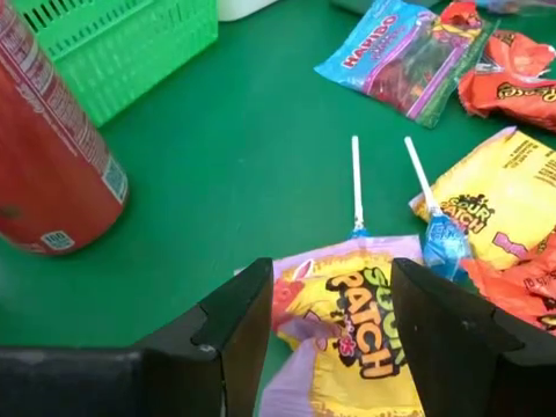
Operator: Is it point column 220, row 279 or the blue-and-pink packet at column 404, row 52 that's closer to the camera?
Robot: point column 220, row 279
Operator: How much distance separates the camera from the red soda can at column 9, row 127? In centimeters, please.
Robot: 13.5 centimeters
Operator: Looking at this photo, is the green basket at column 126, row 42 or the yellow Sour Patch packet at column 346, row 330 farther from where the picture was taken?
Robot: the green basket
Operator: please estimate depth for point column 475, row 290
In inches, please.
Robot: 5.2 inches
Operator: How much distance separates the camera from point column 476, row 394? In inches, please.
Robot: 2.5 inches
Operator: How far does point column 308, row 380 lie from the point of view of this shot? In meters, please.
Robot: 0.130 meters
